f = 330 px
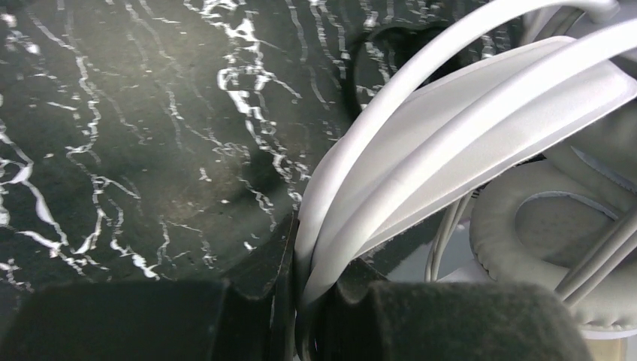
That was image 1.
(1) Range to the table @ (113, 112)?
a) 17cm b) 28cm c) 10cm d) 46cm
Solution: b
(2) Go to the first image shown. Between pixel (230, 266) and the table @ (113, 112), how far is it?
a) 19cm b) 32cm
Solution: a
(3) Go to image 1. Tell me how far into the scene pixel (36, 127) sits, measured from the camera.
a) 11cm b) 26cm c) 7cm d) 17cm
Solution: b
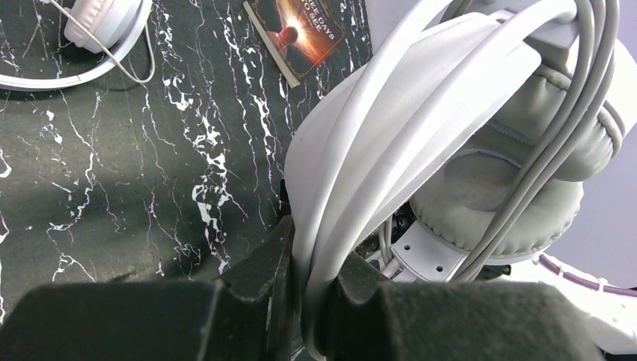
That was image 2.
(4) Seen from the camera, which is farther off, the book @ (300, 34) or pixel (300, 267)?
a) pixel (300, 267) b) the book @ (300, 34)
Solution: b
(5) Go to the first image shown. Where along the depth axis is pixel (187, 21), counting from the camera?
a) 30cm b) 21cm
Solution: a
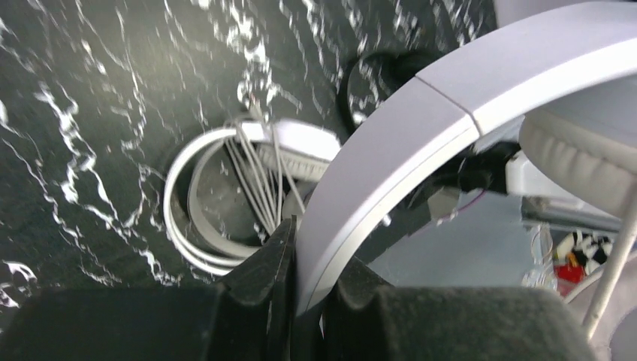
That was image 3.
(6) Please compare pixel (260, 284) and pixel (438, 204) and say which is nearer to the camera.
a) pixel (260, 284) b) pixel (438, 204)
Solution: a
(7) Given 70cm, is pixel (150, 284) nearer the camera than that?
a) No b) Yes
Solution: b
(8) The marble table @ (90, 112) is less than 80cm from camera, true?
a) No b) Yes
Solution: b
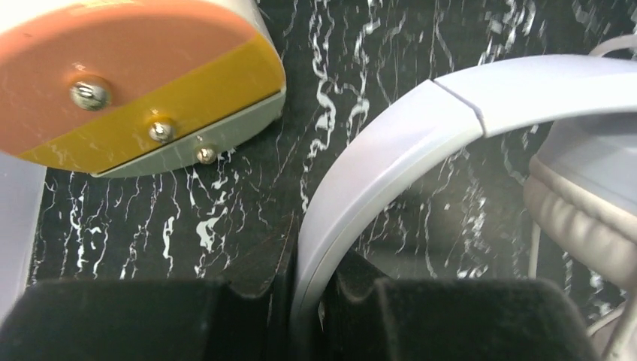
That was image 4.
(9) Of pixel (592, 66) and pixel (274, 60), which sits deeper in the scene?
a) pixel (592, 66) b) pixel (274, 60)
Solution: b
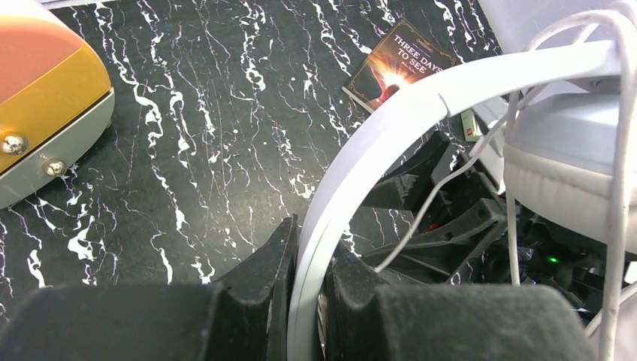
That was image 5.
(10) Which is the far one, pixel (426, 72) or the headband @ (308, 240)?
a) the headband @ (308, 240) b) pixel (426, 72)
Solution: b
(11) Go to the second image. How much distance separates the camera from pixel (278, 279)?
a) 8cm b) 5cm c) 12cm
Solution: a
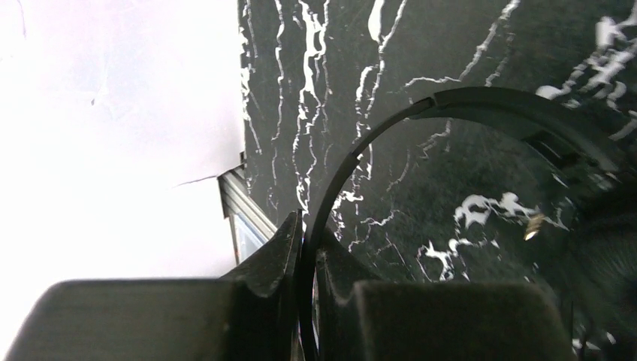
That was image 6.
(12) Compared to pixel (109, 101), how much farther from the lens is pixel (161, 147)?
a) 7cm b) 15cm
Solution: a
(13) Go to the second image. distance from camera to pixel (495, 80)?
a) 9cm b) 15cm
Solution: a
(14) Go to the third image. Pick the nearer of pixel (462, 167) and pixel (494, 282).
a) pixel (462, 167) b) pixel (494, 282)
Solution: a
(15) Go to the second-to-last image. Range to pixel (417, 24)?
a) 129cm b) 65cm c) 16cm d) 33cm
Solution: b
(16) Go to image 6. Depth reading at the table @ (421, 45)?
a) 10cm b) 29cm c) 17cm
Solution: c
